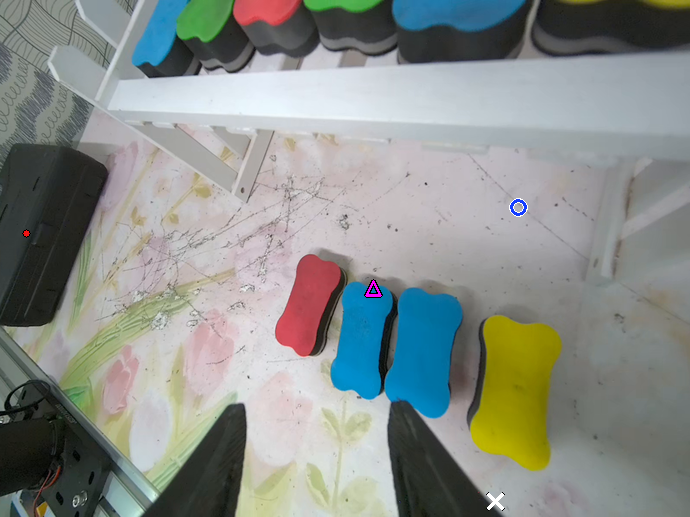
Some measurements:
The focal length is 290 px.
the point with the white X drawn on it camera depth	18.0 cm
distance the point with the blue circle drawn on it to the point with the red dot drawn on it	53.8 cm
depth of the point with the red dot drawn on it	32.7 cm
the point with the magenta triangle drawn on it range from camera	21.2 cm
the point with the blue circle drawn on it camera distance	21.2 cm
